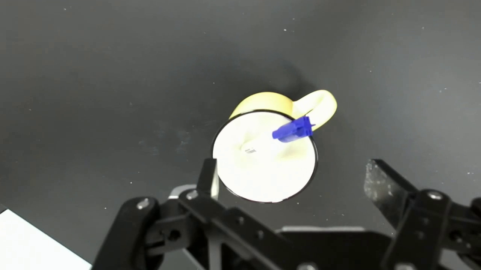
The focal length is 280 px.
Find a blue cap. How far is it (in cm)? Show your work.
Position in the image: (296, 129)
Endpoints: (290, 122), (296, 139)
Size in pixels = sqrt((296 - 290)**2 + (139 - 122)**2) = 18 px
Real size ~ 1.4 cm
Distance = focal length * real size / size in pixels = 280 * 1.4 / 18 = 21.8 cm
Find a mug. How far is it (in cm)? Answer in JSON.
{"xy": [264, 178], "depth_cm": 25.8}
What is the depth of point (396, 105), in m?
0.302
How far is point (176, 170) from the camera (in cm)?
37.5
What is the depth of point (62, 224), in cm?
44.6
